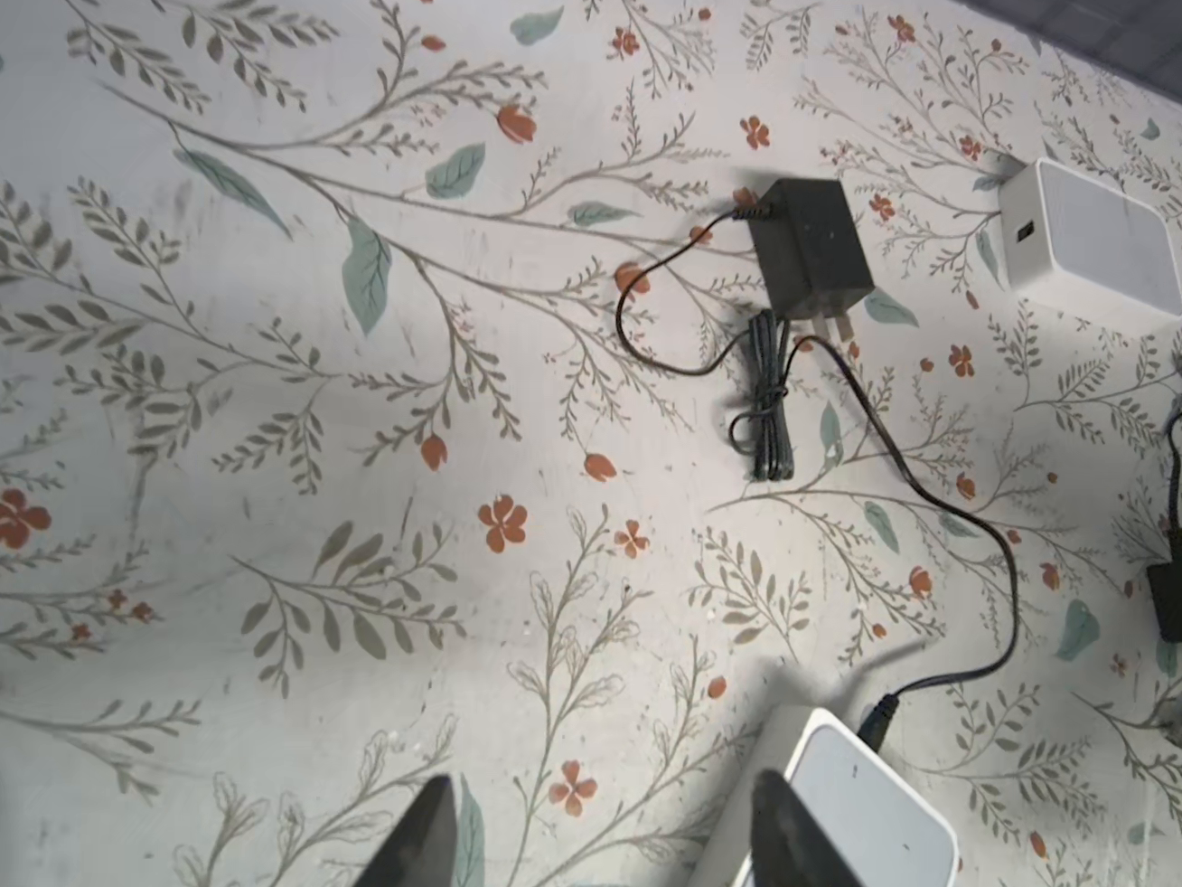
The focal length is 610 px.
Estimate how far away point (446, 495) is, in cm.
19.7
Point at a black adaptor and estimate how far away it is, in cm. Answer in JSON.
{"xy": [810, 243], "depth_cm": 24.5}
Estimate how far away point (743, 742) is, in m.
0.210
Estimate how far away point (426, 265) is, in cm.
21.5
